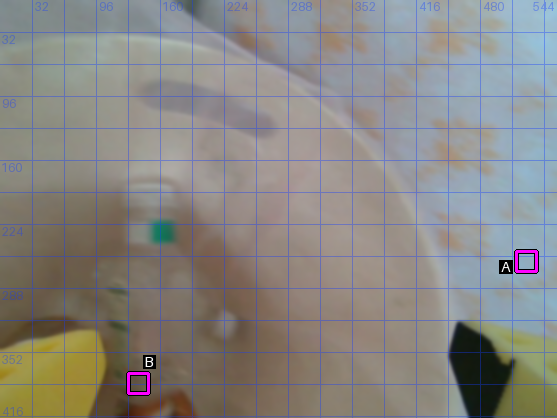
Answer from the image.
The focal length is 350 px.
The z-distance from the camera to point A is 311 mm.
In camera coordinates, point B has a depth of 257 mm.
